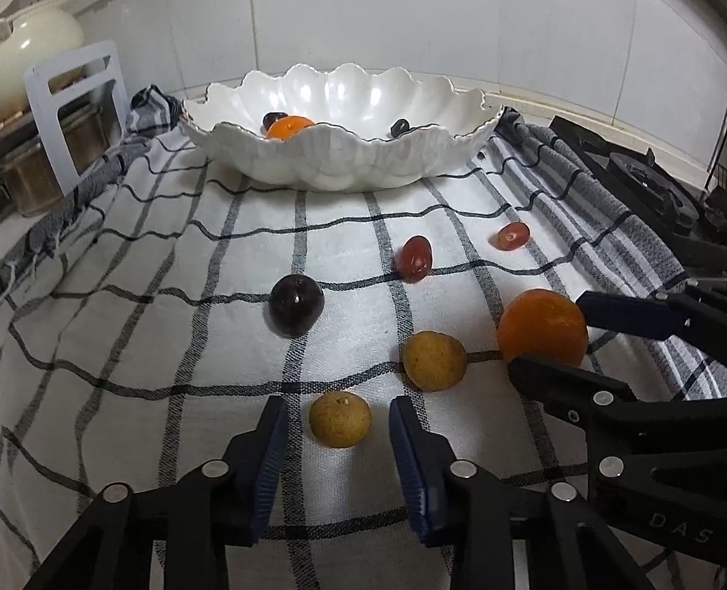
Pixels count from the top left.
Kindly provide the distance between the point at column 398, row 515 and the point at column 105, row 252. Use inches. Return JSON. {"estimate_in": 10.0}
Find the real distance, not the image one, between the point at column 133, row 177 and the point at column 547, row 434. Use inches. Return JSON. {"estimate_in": 15.0}
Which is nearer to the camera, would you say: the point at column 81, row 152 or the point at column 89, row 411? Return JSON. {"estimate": "point at column 89, row 411"}
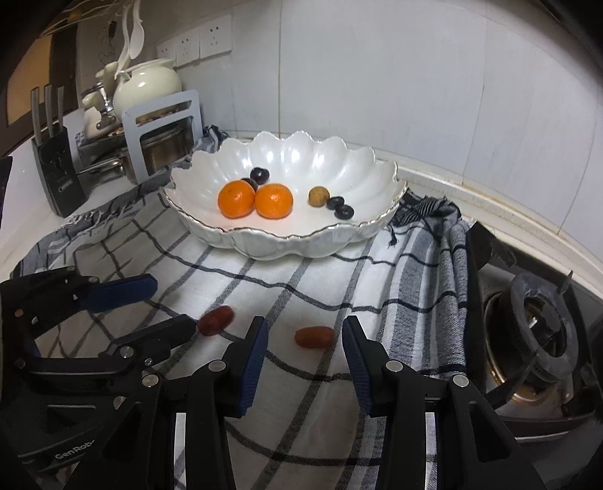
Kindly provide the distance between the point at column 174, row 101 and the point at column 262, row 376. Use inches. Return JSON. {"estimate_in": 18.6}
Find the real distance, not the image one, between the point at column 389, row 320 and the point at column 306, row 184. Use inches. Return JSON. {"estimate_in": 9.8}
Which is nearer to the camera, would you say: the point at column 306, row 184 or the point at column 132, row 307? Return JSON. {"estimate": "point at column 132, row 307"}
